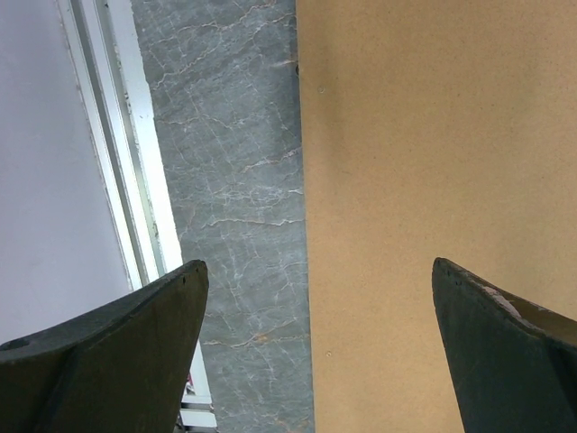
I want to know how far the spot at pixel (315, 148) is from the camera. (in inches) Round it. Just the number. 10
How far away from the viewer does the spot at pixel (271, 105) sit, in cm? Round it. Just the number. 24
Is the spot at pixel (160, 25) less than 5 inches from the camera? No.
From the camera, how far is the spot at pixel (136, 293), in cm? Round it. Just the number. 11
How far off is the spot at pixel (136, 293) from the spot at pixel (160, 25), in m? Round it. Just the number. 0.19
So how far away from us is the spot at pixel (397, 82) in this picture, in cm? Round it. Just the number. 22
